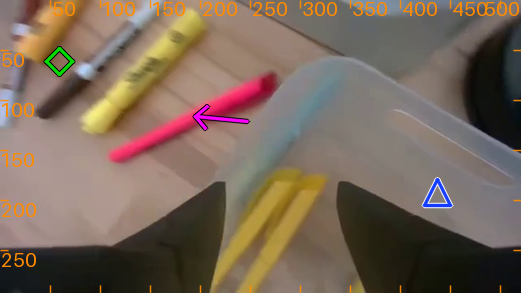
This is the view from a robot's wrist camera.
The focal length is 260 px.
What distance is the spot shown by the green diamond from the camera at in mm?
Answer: 227
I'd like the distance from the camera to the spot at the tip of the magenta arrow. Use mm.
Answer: 194
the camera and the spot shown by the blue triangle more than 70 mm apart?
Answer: Yep
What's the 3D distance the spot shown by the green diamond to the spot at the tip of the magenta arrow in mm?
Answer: 140
